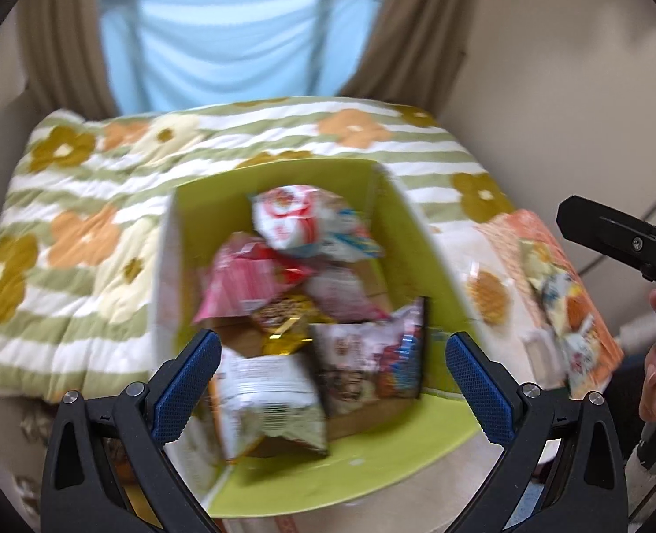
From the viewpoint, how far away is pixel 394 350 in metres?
0.244

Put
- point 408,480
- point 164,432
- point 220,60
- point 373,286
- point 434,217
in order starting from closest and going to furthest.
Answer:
point 164,432 → point 408,480 → point 373,286 → point 434,217 → point 220,60

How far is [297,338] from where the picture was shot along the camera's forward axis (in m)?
0.262

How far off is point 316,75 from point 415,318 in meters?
1.452

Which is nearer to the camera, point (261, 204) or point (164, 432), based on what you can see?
point (164, 432)

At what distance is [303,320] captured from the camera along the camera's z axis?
10.67 inches

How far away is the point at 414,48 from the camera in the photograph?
977 mm

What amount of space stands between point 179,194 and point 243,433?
0.256 meters

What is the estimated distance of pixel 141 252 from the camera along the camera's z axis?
0.552 metres

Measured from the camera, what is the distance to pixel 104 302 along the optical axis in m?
0.461

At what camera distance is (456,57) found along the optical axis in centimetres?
96.6

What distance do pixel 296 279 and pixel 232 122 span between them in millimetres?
904

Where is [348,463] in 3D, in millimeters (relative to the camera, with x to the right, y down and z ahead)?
(17, 178, 195)

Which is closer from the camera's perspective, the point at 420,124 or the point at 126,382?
the point at 126,382

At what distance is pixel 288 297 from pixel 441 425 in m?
0.201

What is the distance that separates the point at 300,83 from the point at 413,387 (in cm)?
150.2

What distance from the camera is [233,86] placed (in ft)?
3.641

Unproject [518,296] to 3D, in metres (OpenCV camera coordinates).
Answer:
(0.371, 0.060, 0.428)

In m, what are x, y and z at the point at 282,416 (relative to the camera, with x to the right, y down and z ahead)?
(-0.039, 0.126, 0.201)

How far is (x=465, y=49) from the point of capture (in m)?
0.919

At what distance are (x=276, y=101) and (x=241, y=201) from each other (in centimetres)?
94.6

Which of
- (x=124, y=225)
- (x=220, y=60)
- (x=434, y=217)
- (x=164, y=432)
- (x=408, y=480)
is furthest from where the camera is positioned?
(x=220, y=60)
